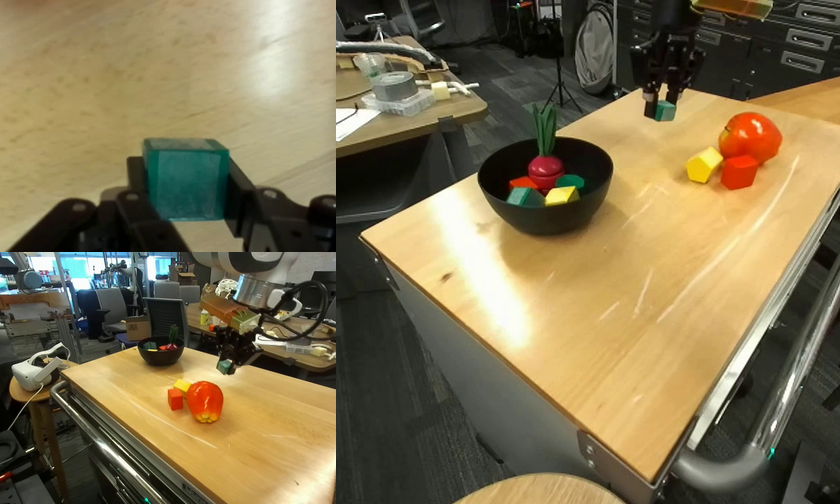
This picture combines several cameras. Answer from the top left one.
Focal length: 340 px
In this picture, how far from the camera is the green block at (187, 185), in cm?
The green block at (187, 185) lies at roughly 14 cm from the camera.

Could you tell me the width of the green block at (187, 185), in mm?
A gripper closing on the green block at (187, 185) needs an opening of about 34 mm.

